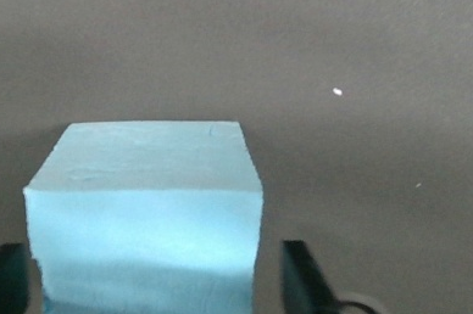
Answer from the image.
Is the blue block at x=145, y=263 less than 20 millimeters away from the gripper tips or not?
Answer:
no
